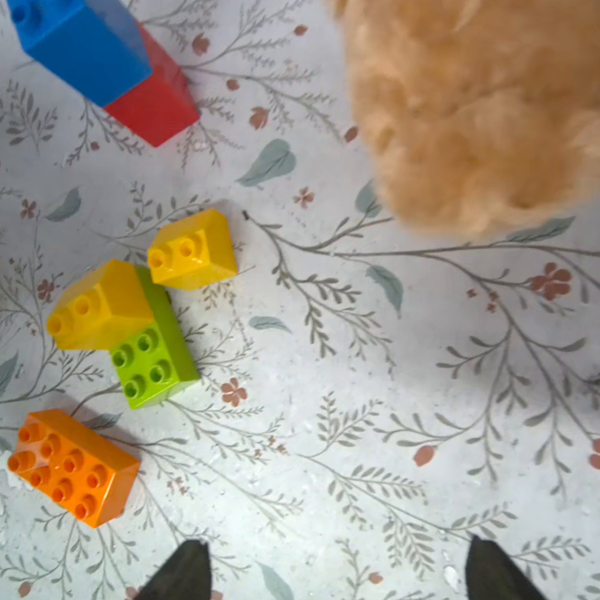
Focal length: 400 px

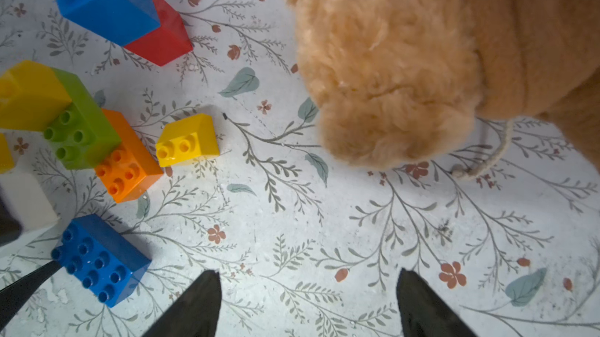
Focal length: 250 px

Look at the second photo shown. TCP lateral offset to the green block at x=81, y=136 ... left 15.9 cm
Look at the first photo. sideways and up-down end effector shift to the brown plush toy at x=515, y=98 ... right 4.4 cm, up 9.3 cm
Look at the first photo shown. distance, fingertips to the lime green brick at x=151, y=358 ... 14.9 cm
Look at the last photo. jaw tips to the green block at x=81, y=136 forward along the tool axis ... 9.1 cm
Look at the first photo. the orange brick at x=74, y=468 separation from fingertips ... 17.8 cm
